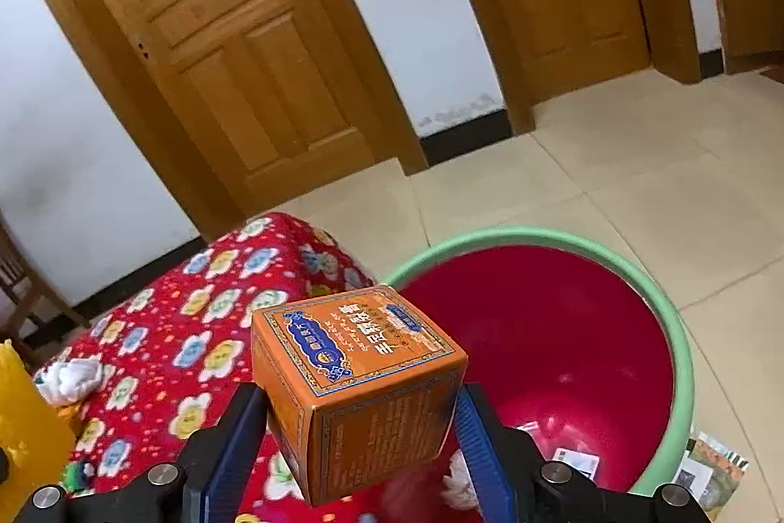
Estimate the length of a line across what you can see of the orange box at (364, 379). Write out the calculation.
Real size ~ 5.6 cm
Edges: (335, 294), (396, 470)
Size in pixels = sqrt((396 - 335)**2 + (470 - 294)**2) = 186 px
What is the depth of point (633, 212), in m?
0.953
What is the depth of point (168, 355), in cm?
33.3
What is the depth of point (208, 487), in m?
0.073
